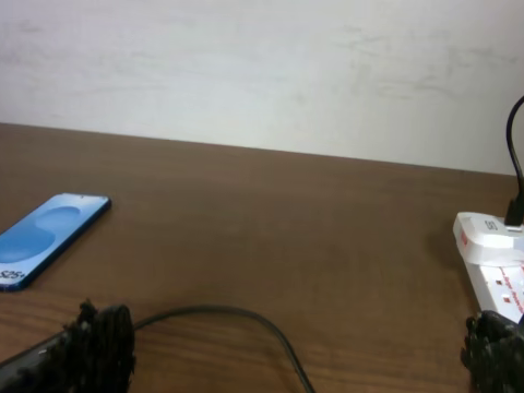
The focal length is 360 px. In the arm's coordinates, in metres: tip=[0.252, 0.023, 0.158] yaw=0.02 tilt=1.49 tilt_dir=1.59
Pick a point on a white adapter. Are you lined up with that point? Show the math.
White adapter: at (499, 249)
Where the gripper would land, going straight down: below the image
Gap right in the image: about 0.190 m
Gap up in the image: about 0.206 m
Image right, in the arm's axes = (cos(yaw), sin(yaw)) = (cos(0.02), sin(0.02)) = (1.000, 0.020)
Image up, in the arm's axes = (-sin(yaw), cos(yaw)) = (-0.020, 1.000)
Move = gap right * image right + gap up * image up = 0.190 * (1.000, 0.020) + 0.206 * (-0.020, 1.000) = (0.186, 0.210) m
New position = tip + move = (0.252, 0.023) + (0.186, 0.210) = (0.438, 0.233) m
Distance to move = sqrt(0.186^2 + 0.210^2) = 0.281 m
Lined up (within 0.02 m)? 0.281 >= 0.02, so no
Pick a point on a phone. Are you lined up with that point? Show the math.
Phone: at (1, 268)
Where the gripper would land, going straight down: below the image
Gap right in the image: about -0.281 m
Gap up in the image: about 0.188 m
Image right, in the arm's axes = (cos(yaw), sin(yaw)) = (cos(0.02), sin(0.02)) = (1.000, 0.020)
Image up, in the arm's axes = (-sin(yaw), cos(yaw)) = (-0.020, 1.000)
Move = gap right * image right + gap up * image up = -0.281 * (1.000, 0.020) + 0.188 * (-0.020, 1.000) = (-0.285, 0.182) m
New position = tip + move = (0.252, 0.023) + (-0.285, 0.182) = (-0.033, 0.205) m
Distance to move = sqrt((-0.285)^2 + 0.182^2) = 0.338 m
Lined up (within 0.02 m)? 0.338 >= 0.02, so no
